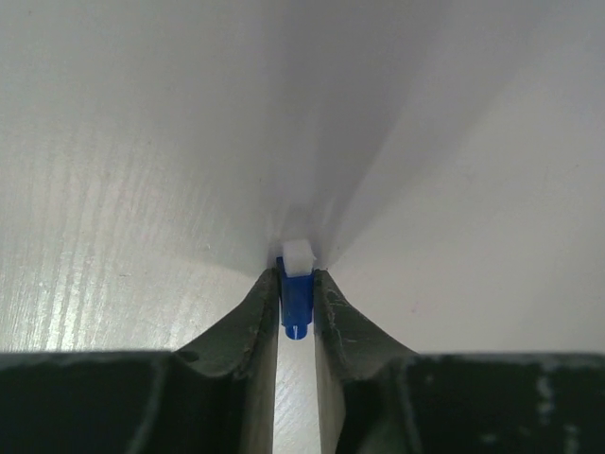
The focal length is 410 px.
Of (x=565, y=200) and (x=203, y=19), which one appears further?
(x=565, y=200)

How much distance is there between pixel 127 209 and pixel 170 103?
36mm

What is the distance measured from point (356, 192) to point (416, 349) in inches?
3.80

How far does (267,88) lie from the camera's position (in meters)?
0.113

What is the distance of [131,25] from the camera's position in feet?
0.320

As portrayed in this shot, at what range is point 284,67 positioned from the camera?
0.363 feet

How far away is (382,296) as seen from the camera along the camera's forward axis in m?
0.168

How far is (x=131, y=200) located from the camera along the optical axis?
122 millimetres

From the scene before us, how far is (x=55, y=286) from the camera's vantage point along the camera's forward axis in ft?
0.433

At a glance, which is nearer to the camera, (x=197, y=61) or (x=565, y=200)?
(x=197, y=61)

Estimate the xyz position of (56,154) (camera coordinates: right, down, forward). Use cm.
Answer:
(-6.7, -2.0, 11.0)

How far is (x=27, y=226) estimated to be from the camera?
0.119 meters

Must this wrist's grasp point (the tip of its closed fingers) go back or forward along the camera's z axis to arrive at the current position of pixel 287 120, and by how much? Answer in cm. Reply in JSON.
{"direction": "back", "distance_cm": 3.0}

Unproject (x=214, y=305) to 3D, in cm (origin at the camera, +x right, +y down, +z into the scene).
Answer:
(-3.3, 3.0, 15.2)

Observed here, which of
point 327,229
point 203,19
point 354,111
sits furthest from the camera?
point 327,229

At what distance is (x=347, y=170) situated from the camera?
13.2 cm

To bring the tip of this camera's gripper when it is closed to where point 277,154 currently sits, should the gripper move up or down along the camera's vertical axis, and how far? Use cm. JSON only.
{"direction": "up", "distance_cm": 4.1}

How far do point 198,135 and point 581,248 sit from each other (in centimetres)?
17.0

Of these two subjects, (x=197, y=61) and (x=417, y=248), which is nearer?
(x=197, y=61)

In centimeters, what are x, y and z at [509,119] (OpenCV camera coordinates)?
(6.9, -3.6, 13.5)

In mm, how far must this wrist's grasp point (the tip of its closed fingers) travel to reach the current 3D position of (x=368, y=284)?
32

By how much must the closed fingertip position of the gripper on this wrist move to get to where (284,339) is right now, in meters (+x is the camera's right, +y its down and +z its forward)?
(-0.005, 0.028, 0.020)

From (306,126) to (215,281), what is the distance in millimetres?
64

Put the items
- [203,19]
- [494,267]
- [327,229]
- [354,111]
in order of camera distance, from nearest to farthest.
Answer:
[203,19] < [354,111] < [327,229] < [494,267]

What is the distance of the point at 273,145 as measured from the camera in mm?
122

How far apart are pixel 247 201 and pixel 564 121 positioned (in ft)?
0.370
